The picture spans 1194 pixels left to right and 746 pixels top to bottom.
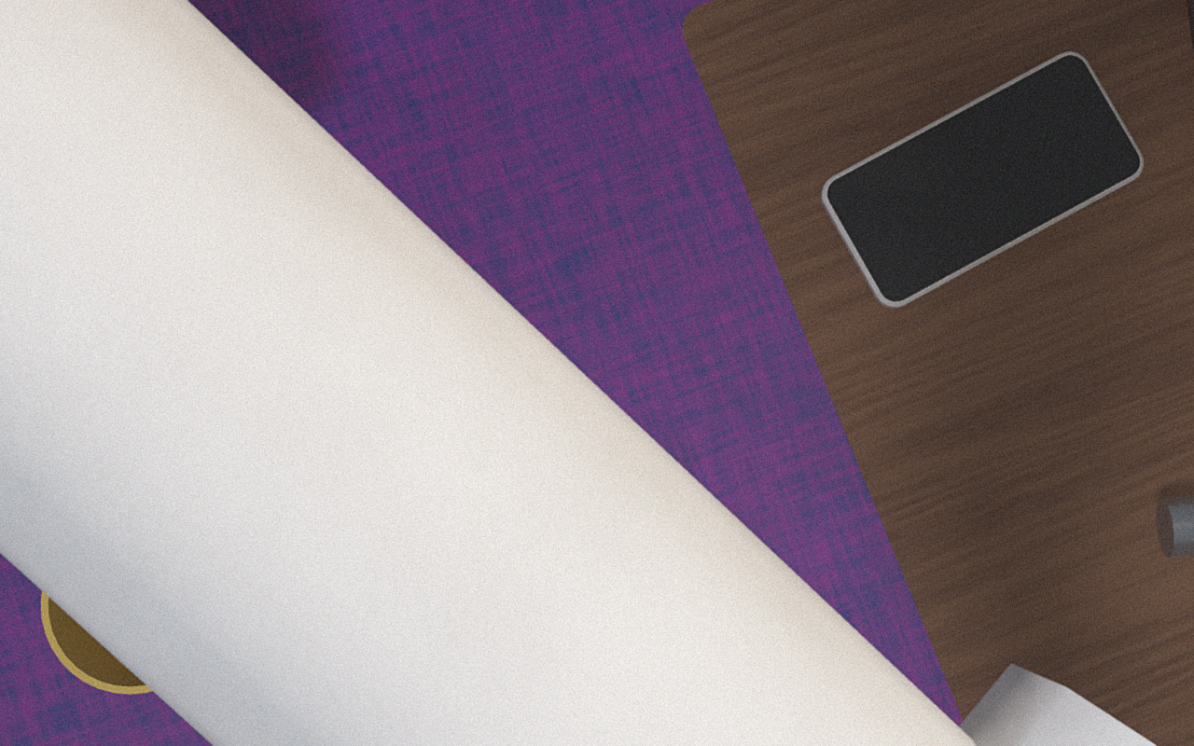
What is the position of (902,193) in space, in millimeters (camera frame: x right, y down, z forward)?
(141, -83, 973)

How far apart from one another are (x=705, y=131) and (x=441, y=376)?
0.71 meters

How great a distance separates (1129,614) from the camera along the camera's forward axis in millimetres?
959

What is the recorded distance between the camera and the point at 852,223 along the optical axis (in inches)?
38.23

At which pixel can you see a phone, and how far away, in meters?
(981, 179), 0.974 meters

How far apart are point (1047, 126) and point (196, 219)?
748 millimetres

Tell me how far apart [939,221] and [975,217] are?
17mm

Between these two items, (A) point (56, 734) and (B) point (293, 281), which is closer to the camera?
(B) point (293, 281)

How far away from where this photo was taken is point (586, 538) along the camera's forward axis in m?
0.29

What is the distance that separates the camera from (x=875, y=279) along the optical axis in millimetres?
968

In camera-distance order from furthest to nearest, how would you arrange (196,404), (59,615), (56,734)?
(56,734) → (59,615) → (196,404)

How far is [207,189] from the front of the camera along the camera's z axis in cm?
28.6

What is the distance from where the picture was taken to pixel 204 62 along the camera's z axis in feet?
0.98

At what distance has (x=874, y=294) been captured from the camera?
97.2cm

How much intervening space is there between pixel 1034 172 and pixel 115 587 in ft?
2.44

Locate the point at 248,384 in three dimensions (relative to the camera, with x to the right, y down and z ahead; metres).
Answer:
(-0.047, 0.002, 0.281)

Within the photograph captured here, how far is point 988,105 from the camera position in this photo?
0.98m

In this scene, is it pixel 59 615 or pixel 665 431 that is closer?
pixel 59 615
